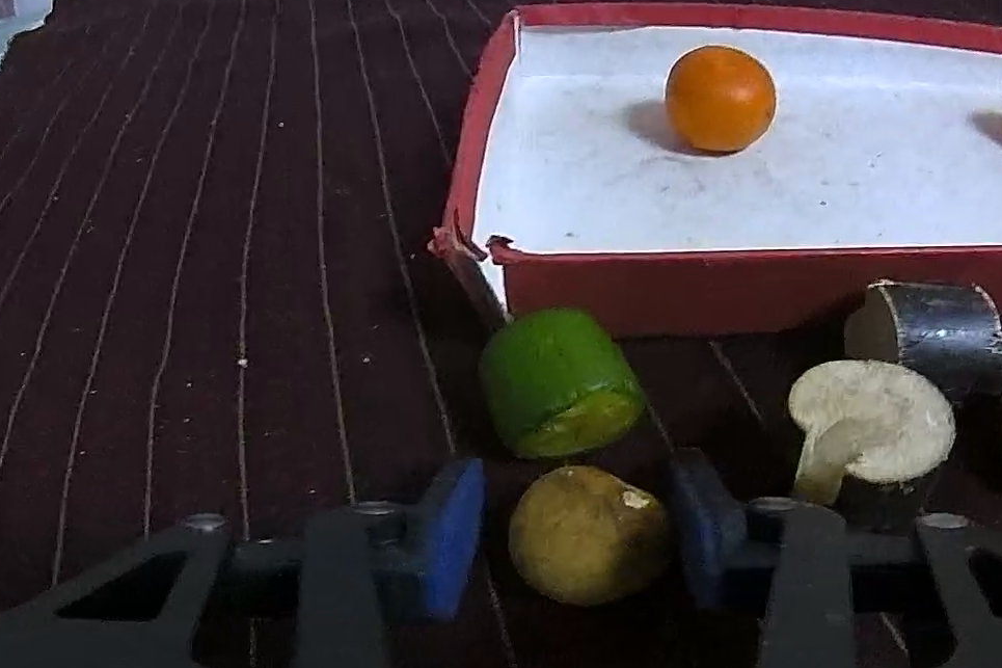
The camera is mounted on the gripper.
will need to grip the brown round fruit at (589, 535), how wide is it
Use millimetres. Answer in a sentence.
Edge to edge, the brown round fruit at (589, 535) spans 28 mm.
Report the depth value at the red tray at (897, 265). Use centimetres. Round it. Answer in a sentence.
Looking through the camera, the red tray at (897, 265) is about 19 cm away.
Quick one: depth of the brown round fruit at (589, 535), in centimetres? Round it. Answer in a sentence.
The brown round fruit at (589, 535) has a depth from the camera of 13 cm.
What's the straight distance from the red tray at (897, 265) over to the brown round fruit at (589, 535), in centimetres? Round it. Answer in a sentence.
As the crow flies, the red tray at (897, 265) to the brown round fruit at (589, 535) is 11 cm.
